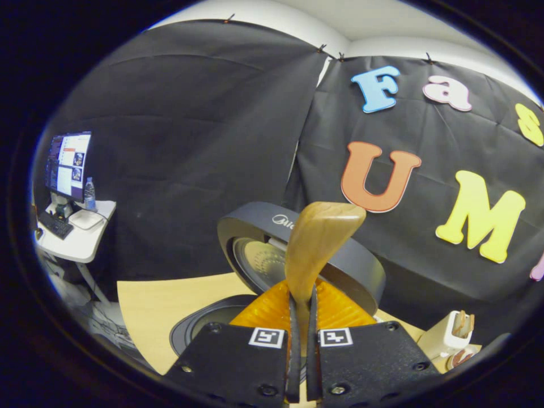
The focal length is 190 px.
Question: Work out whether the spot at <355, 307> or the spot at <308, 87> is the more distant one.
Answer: I'd go with the spot at <308, 87>.

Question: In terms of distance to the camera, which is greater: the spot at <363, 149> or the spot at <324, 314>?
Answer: It's the spot at <363, 149>.

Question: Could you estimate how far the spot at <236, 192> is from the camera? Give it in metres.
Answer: I'd say 0.987 metres.

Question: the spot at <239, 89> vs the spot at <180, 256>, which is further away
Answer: It's the spot at <180, 256>.

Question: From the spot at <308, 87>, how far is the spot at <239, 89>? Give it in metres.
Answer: Estimated: 0.396 metres.

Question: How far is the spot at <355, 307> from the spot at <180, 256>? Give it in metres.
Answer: Looks like 1.209 metres.

